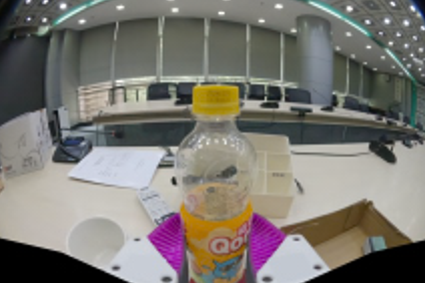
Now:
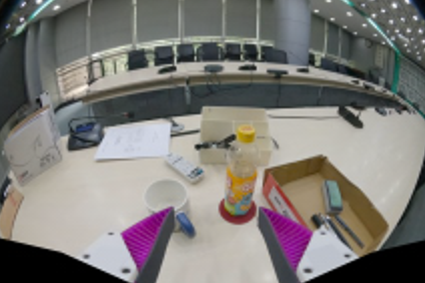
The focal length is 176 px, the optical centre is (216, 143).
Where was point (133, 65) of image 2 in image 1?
[154, 96]
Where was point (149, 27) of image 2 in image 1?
[174, 61]
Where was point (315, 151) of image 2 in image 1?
[354, 195]
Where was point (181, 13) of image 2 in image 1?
[206, 49]
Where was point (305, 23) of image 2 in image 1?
[327, 60]
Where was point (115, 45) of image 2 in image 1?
[139, 74]
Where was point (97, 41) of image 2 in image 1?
[121, 67]
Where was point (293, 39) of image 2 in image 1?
[317, 78]
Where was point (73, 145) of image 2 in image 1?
[57, 156]
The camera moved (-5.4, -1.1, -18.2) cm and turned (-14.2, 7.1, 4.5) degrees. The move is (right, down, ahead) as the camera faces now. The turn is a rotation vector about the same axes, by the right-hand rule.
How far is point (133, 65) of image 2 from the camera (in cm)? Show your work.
Match in image 1: (154, 96)
Lens distortion: too large to triangulate
Estimated depth ~ 359.8 cm
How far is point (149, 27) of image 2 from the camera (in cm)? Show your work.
Match in image 1: (174, 61)
Lens distortion: too large to triangulate
Estimated depth ~ 383.5 cm
